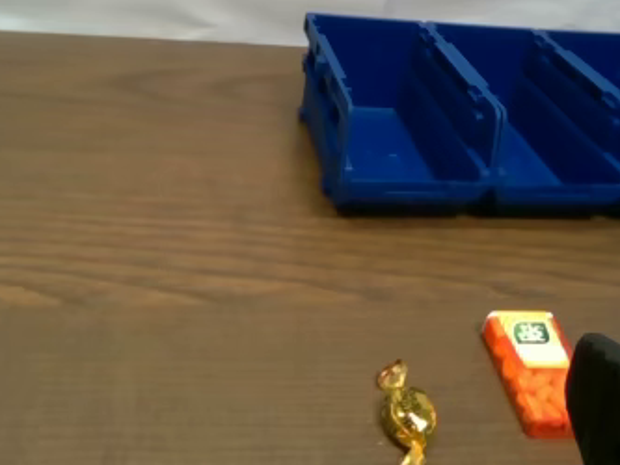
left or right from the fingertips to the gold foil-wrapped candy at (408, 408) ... right
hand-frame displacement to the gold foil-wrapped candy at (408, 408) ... right 57 mm, down 151 mm, forward 122 mm
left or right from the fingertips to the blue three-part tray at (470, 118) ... right
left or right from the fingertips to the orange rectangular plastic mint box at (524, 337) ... right
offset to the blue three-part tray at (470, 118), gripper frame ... right 114 mm, down 84 mm, forward 296 mm
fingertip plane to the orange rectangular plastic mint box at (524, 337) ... 170 mm
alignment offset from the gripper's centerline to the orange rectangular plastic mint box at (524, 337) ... right 123 mm, down 152 mm
